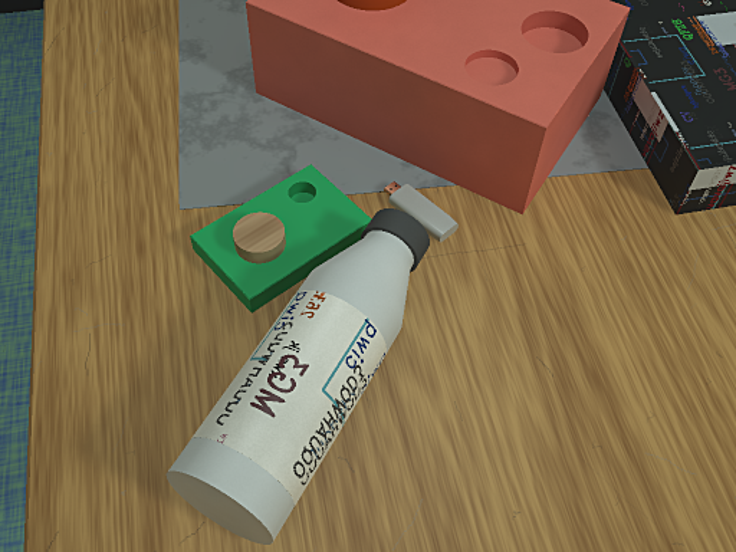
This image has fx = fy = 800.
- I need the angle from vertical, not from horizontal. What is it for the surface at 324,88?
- Approximately 0 degrees
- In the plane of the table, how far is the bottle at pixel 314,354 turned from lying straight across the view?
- Approximately 62 degrees
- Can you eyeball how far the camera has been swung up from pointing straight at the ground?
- Approximately 36 degrees
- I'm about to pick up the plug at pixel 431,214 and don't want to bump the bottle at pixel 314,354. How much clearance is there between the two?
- Approximately 2.1 centimetres
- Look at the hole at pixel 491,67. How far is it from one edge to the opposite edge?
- Approximately 2.6 centimetres
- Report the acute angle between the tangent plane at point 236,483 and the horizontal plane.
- Approximately 18 degrees
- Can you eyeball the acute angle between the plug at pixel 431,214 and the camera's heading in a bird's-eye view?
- Approximately 46 degrees
